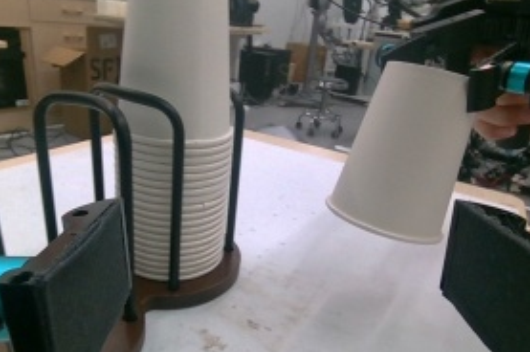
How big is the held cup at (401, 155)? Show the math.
Actual size ~ 9.6 cm
Edge pixels: (380, 234), (425, 66)
Size in pixels = sqrt((425 - 380)**2 + (234 - 66)**2) = 174 px
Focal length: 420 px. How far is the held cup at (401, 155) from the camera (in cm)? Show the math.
Depth = focal length * actual size / size in pixels = 420 * 9.6 / 174 = 23.2 cm
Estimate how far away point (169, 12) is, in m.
0.218
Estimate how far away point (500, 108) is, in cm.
28.5
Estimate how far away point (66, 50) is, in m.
2.606
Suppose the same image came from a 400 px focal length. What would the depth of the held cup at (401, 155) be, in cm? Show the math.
Depth = focal length * actual size / size in pixels = 400 * 9.6 / 174 = 22.1 cm
